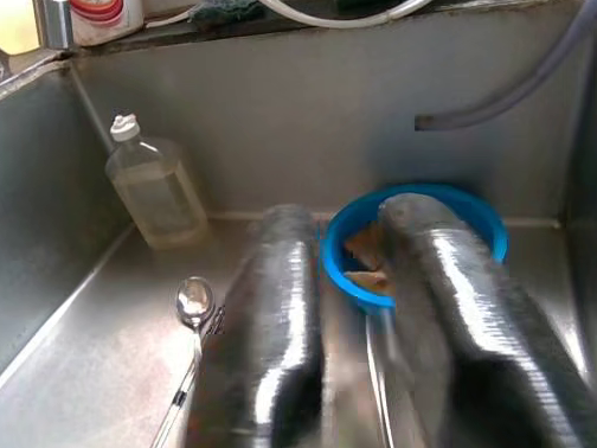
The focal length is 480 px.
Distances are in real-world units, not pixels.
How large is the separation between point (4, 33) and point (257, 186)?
1.160 ft

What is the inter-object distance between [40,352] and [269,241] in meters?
0.51

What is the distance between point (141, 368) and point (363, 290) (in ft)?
0.74

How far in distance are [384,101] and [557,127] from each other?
0.15 meters

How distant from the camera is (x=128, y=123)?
49.5cm

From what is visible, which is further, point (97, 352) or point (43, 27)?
point (97, 352)

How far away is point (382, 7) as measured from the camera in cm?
39.5

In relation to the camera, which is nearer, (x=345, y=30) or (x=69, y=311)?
(x=345, y=30)

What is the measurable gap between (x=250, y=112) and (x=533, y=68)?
0.27m

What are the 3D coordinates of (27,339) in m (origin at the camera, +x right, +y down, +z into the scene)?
(-0.286, 0.122, 0.491)

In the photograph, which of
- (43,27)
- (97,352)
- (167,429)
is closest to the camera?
(43,27)

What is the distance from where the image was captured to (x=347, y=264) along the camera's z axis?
0.46m

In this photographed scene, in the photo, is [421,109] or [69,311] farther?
[69,311]

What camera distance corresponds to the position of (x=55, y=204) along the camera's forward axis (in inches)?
20.38

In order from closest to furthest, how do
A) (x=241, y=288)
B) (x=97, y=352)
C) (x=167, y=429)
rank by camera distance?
(x=241, y=288)
(x=167, y=429)
(x=97, y=352)

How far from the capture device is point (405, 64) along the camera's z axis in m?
0.42

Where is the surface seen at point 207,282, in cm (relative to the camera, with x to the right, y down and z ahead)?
(-10.1, 6.5, 51.9)

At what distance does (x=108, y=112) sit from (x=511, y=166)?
44.6 centimetres

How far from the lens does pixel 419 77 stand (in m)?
0.42

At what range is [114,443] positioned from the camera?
392 mm

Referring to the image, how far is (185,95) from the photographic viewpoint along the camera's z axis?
0.51 meters

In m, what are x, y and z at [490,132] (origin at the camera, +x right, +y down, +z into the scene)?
(0.176, -0.084, 0.429)

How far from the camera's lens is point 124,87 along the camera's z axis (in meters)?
0.53
